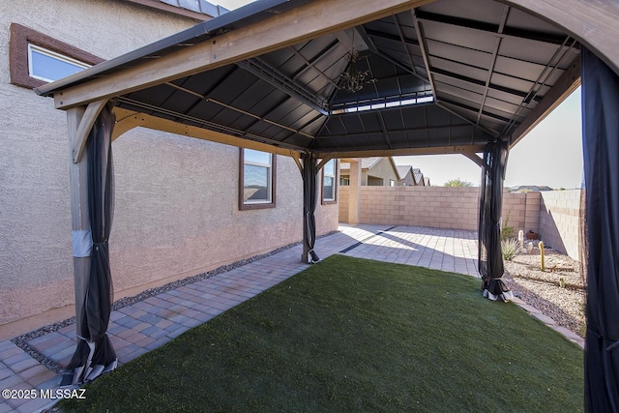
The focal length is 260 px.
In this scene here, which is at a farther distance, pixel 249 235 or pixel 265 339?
pixel 249 235

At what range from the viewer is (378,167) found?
17.5 m

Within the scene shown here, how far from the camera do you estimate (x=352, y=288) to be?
4.41m

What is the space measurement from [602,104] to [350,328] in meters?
2.91

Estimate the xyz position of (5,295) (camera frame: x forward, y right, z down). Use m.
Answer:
(2.79, -3.29, 0.96)

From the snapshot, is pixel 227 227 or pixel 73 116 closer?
pixel 73 116

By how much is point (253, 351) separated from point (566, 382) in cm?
288

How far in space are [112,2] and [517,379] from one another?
6323mm

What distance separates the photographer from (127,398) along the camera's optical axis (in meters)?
2.03

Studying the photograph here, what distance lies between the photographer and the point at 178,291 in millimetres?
4184

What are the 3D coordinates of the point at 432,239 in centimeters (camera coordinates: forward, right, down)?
(896, 429, 114)

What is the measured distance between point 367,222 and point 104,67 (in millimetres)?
11907

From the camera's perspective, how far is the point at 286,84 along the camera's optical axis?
140 inches

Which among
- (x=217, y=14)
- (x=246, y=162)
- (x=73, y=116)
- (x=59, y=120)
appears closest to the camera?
(x=73, y=116)

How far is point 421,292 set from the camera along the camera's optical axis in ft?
14.0

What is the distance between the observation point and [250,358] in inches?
100.0

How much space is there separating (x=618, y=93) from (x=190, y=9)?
5137 mm

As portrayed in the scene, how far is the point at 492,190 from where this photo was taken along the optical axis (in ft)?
12.7

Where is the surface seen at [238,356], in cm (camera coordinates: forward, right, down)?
(257, -71, 149)

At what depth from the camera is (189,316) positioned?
337 centimetres

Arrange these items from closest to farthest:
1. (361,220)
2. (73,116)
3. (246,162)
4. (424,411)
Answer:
(424,411), (73,116), (246,162), (361,220)

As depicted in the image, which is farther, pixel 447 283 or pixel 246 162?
pixel 246 162

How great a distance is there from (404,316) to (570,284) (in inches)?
139
